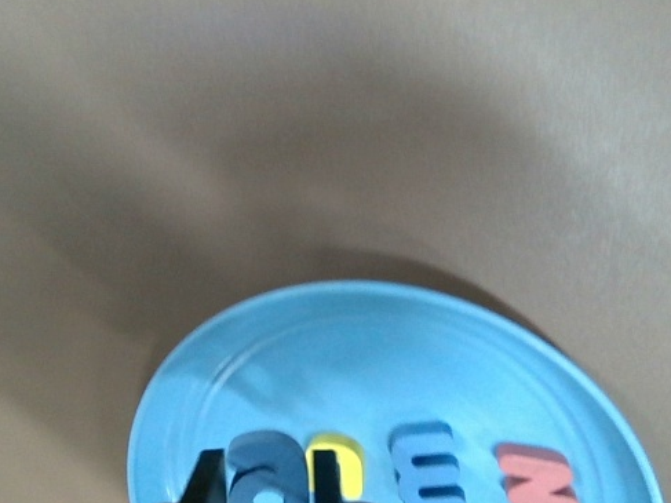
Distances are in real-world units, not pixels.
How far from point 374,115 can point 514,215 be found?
0.186 ft

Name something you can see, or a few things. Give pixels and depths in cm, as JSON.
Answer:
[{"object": "dark-blue letter", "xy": [267, 489], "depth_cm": 14.1}]

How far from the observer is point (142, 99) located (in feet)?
0.64

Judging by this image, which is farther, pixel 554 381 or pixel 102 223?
pixel 102 223

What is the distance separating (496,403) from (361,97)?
4.49 inches

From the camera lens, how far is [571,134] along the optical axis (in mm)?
170

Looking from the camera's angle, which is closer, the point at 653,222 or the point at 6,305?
the point at 653,222

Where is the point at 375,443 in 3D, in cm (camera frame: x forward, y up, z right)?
(20.0, -7.3, 1.5)

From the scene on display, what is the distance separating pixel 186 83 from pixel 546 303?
0.15 meters

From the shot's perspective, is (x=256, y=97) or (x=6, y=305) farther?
(x=6, y=305)

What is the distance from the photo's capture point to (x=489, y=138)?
6.90 inches

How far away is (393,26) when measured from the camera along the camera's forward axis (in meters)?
0.17

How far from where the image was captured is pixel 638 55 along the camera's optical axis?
16.3 cm

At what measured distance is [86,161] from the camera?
0.20 metres

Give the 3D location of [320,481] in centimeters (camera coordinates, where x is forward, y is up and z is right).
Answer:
(13.4, -5.9, -0.4)

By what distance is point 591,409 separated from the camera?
0.17 metres

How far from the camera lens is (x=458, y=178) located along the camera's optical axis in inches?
7.07

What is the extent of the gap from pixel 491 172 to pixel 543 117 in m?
0.02
